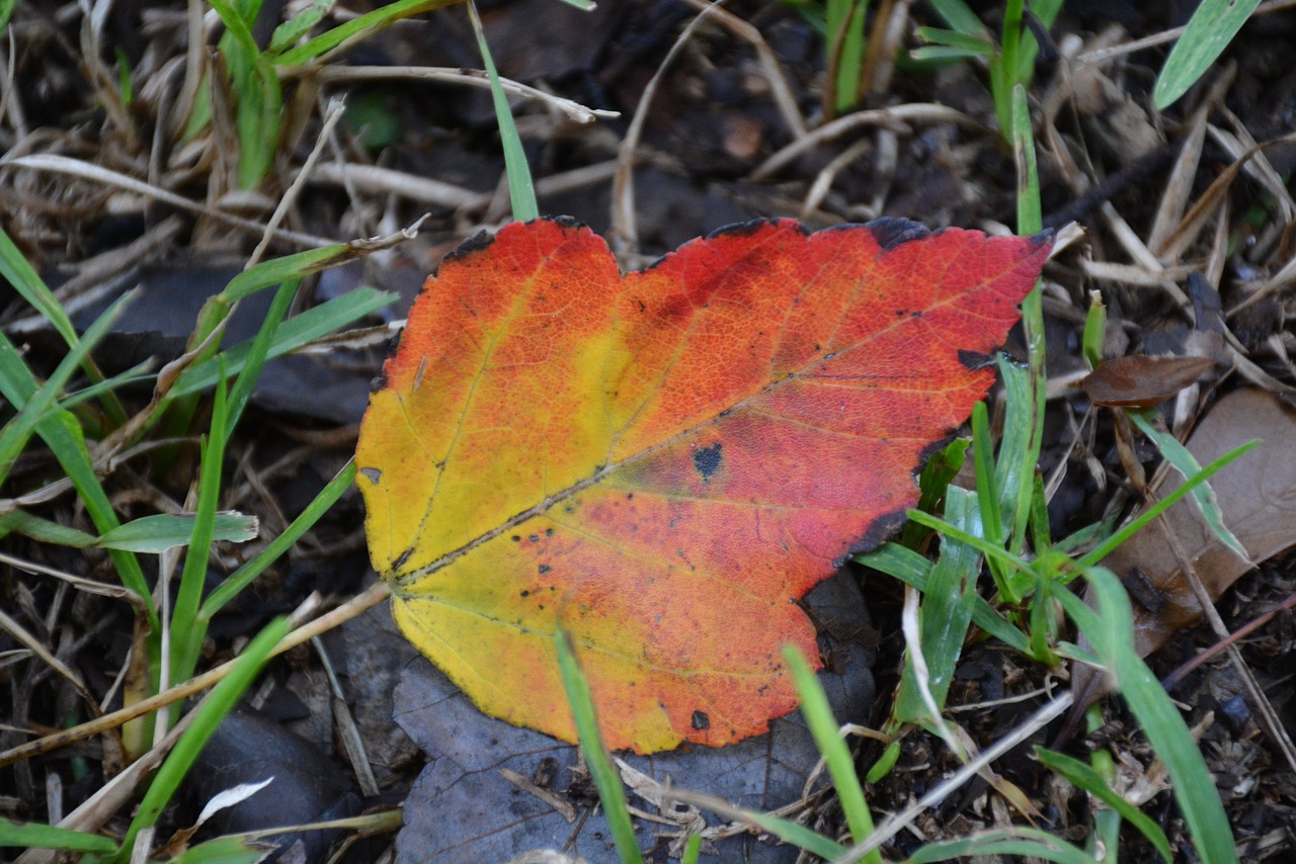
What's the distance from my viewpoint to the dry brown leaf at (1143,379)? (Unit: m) about 0.136 meters
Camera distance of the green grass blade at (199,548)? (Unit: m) about 0.123 meters
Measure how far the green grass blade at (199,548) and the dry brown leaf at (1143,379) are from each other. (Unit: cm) about 10.0 centimeters
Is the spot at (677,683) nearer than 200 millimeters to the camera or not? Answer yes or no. yes
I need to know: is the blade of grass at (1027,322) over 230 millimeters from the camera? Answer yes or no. no
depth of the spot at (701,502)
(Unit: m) about 0.122 meters
